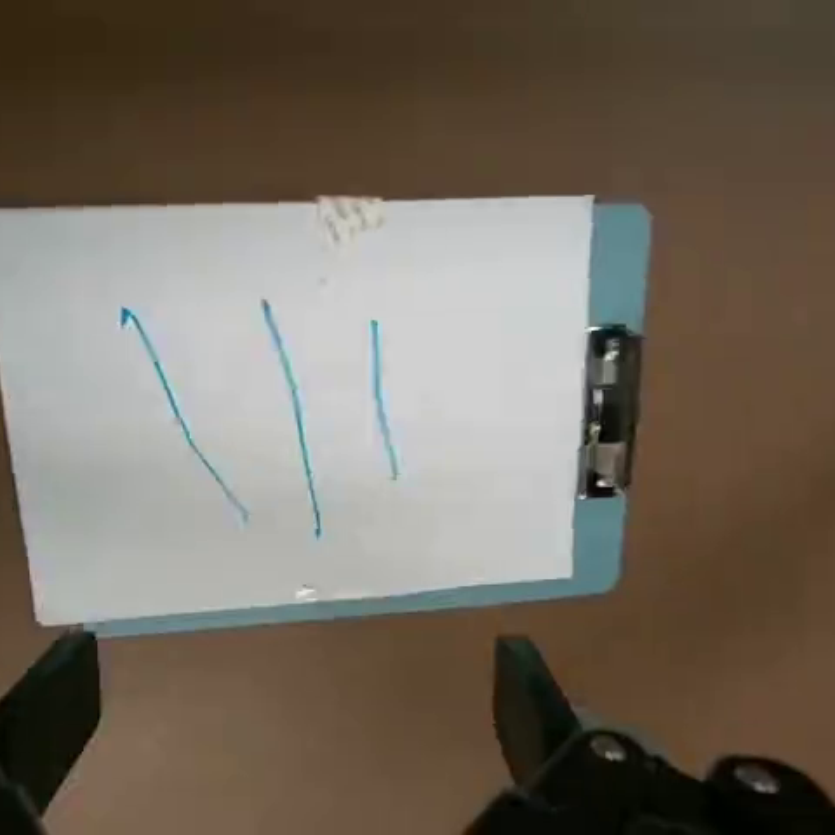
> How far must the jaws travel forward to reach the level of the clip at (609, 435)? No need to be exact.
Around 23 centimetres to go.
> For the next grasp on the clip at (609, 435), shift left or shift right?
I'd say right.
> In the wrist camera's image, what's the vertical gap between the clip at (609, 435) and the gripper's pointing direction? No need to be exact.
You need 2 centimetres up.
